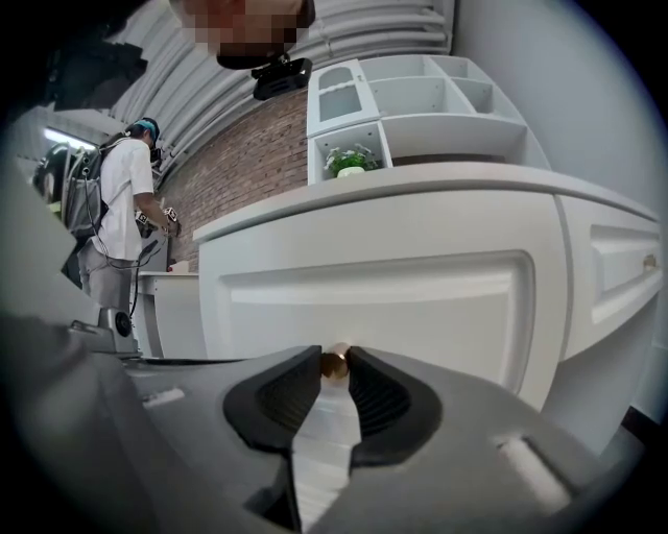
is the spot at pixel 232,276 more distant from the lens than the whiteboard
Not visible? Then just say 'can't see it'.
can't see it
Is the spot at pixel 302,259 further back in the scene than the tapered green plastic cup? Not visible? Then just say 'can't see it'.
can't see it
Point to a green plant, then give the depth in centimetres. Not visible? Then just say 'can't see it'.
350,161, 52.2 centimeters
